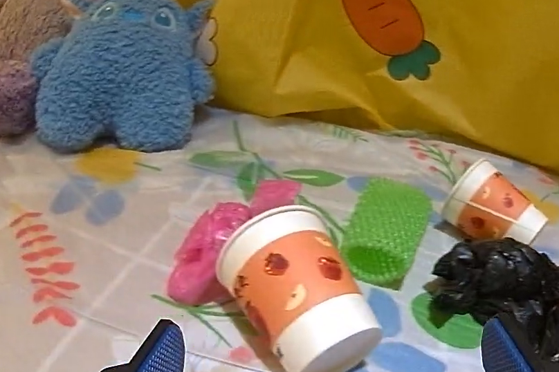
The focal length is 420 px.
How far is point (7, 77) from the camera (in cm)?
29.7
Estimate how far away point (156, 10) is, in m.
0.386
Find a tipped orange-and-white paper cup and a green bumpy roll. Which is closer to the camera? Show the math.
Tipped orange-and-white paper cup: at (301, 288), depth ≈ 20.2 cm
Green bumpy roll: at (385, 229), depth ≈ 30.3 cm
Compare the depths: 20.2 < 30.3
Answer: tipped orange-and-white paper cup
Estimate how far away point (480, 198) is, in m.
0.337
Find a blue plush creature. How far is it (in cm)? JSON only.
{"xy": [124, 70], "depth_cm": 35.0}
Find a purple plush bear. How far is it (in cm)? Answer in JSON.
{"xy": [28, 8], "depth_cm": 37.4}
